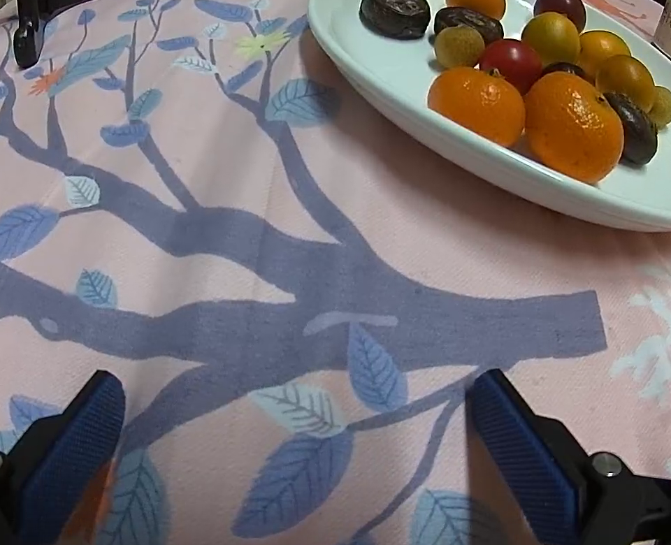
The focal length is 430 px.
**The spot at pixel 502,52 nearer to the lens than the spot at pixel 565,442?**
Nope

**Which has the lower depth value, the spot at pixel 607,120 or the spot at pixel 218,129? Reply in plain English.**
The spot at pixel 607,120 sits closer.

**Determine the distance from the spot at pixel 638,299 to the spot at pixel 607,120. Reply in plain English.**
My estimate is 70 millimetres.

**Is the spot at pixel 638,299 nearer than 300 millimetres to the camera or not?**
Yep

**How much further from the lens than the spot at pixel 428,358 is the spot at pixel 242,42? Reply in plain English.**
Roughly 96 millimetres farther from the camera.

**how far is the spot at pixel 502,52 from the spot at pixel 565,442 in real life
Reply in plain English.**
Approximately 171 millimetres.

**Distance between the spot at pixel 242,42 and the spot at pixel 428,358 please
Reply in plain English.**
Looks like 201 millimetres.

